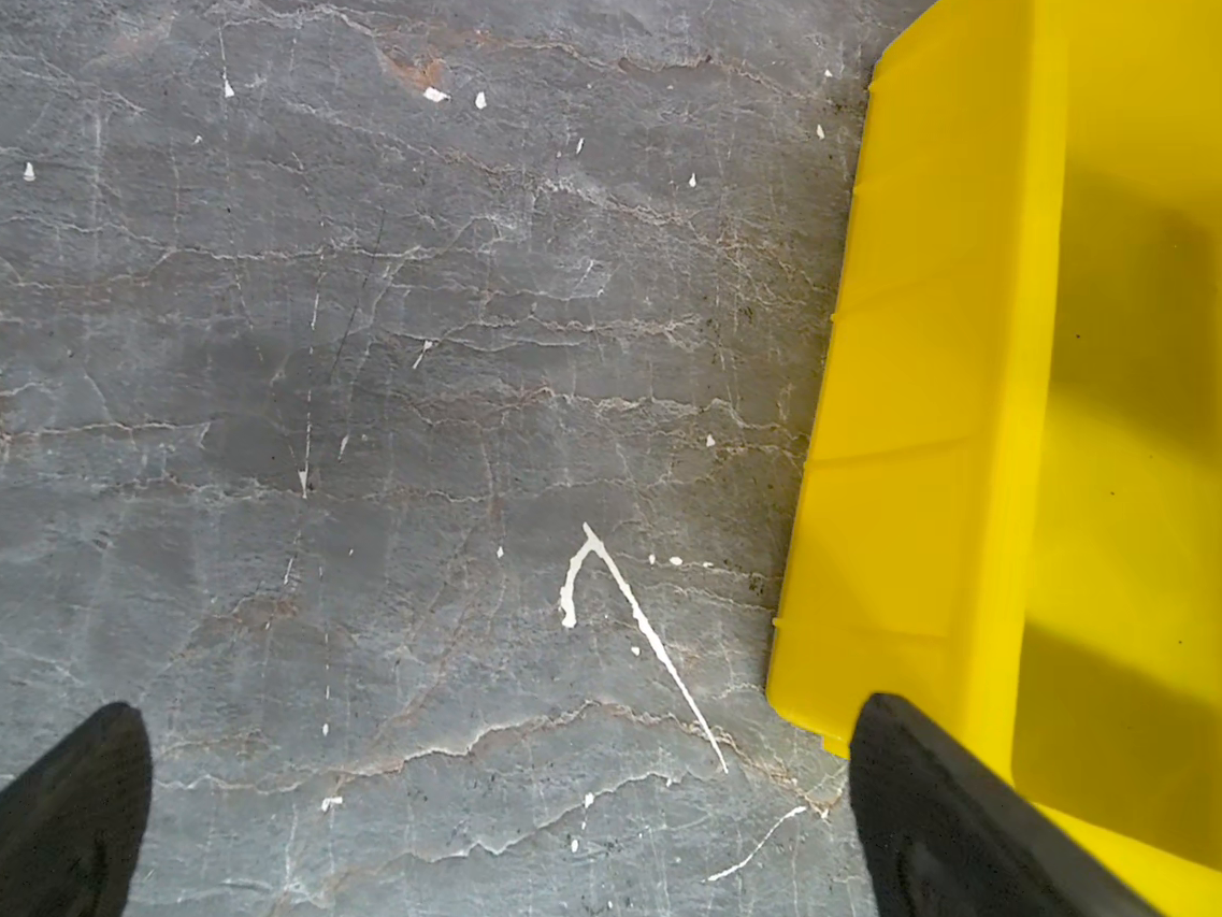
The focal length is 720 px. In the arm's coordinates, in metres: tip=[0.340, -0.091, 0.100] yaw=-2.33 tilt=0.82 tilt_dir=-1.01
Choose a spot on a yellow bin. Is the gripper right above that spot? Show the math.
Yellow bin: at (1174, 200)
Where the gripper would land: (401, 699)
Gap right in the image ≈ 0.296 m
Gap up in the image ≈ 0.160 m
Image right, in the arm's axes = (cos(yaw), sin(yaw)) = (cos(-2.33), sin(-2.33)) = (-0.688, -0.725)
Image up, in the arm's axes = (-sin(yaw), cos(yaw)) = (0.725, -0.688)
Move = gap right × image right + gap up × image up = 0.296 × (-0.688, -0.725) + 0.160 × (0.725, -0.688) = (-0.088, -0.325) m
New position = tip + move = (0.340, -0.091) + (-0.088, -0.325) = (0.252, -0.416) m
Length of the move = √((-0.088)² + (-0.325)²) = 0.337 m
Lined up (within 0.02 m)? 0.337 ≥ 0.02, so no
